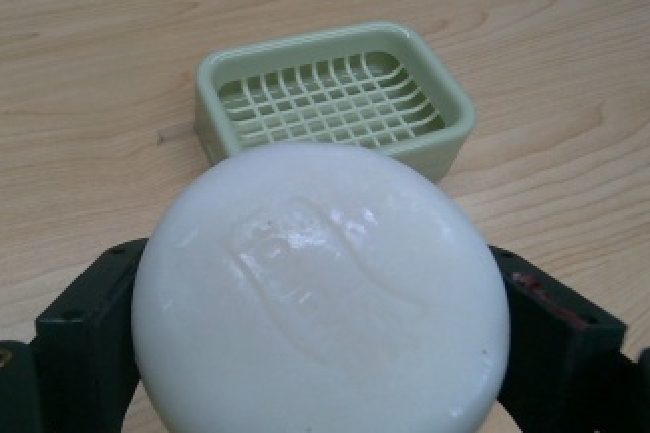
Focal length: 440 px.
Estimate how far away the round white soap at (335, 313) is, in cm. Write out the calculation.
Actual span ≈ 6.1 cm
Opposite edges: (133, 313), (506, 313)
Span in the image = 506 - 133 = 373 px
Depth = focal length * actual span / span in the image = 440 * 6.1 / 373 = 7.2 cm
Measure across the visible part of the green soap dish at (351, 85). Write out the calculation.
Actual span ≈ 12.9 cm
Opposite edges: (199, 84), (473, 106)
Span in the image = sqrt((473 - 199)^2 + (106 - 84)^2) = 275 px
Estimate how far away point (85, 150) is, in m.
0.22
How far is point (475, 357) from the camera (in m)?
0.07
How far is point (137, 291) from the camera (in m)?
0.07
